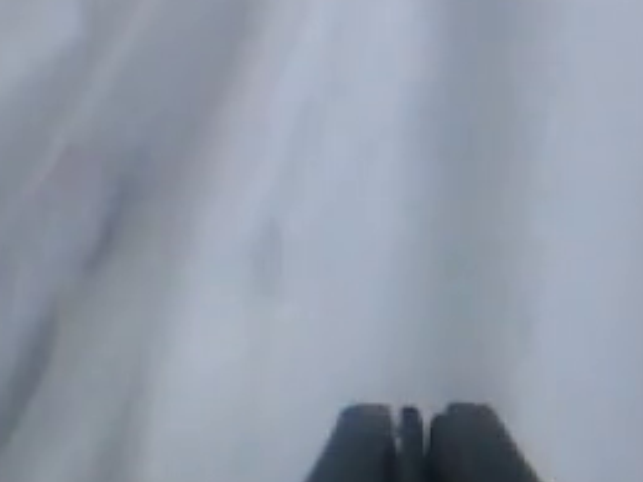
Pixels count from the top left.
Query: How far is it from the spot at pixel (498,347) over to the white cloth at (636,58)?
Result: 174 mm
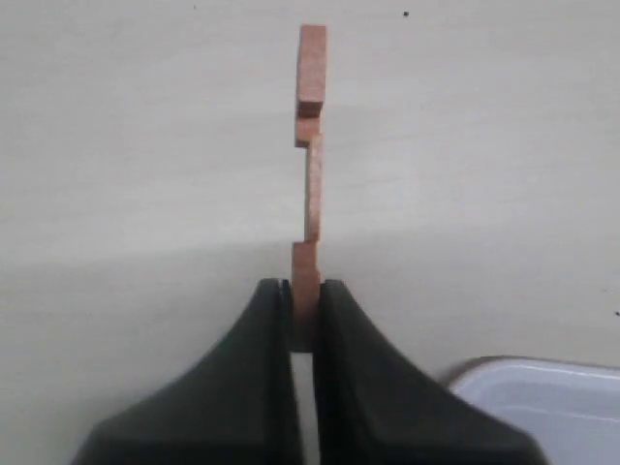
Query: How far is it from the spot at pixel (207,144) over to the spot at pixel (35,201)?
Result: 64 mm
